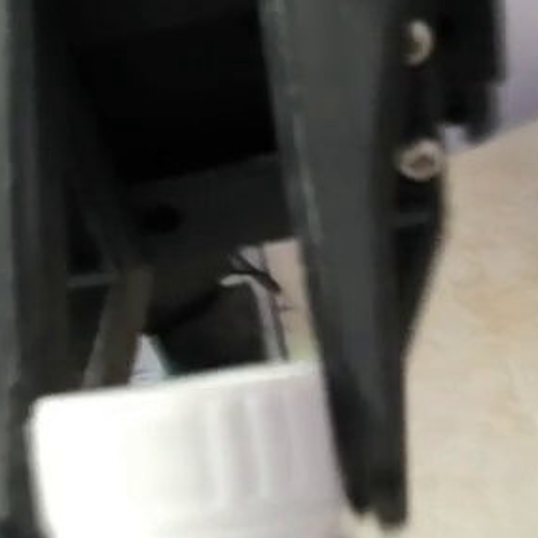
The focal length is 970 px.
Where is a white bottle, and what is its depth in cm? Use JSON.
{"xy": [190, 489], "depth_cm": 8.0}
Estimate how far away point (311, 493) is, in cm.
8.3
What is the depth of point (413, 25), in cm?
11.6
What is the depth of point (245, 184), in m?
0.16
